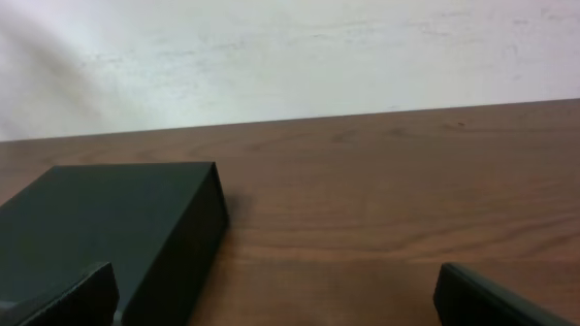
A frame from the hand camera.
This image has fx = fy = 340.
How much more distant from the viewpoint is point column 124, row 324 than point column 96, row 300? Approximately 0.111 m
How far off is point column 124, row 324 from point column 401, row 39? Approximately 0.536 m
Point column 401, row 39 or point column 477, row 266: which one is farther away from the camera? Point column 401, row 39
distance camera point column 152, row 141 Approximately 0.601 m
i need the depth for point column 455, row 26 Approximately 0.530 m
